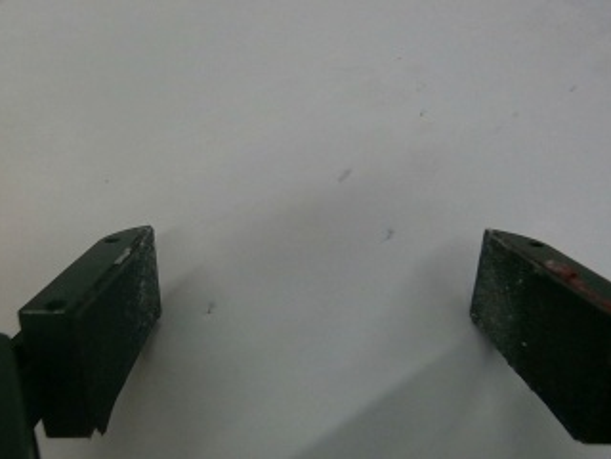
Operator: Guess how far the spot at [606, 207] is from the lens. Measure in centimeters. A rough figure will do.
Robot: 12cm
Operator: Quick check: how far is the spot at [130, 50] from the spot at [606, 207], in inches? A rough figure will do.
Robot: 6in
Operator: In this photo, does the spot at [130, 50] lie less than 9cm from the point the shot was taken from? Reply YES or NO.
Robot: NO
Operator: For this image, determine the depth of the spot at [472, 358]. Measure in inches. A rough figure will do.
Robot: 4in
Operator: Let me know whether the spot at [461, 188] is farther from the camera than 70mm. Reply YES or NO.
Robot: YES
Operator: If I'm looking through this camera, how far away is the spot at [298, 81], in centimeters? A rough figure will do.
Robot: 14cm
